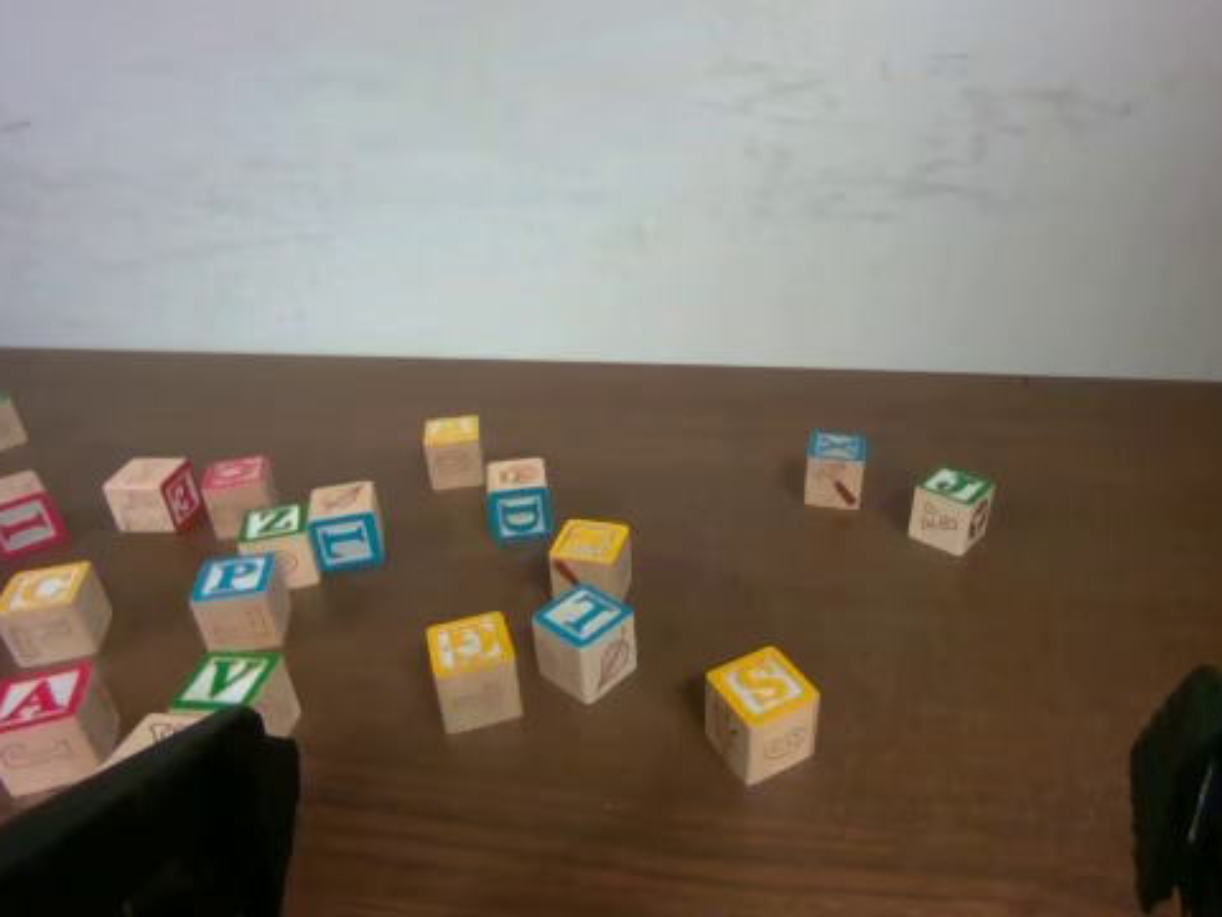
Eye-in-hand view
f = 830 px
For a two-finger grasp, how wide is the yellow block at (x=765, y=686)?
I'd estimate 28 millimeters.
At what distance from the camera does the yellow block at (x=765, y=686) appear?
It's roughly 301 millimeters from the lens.
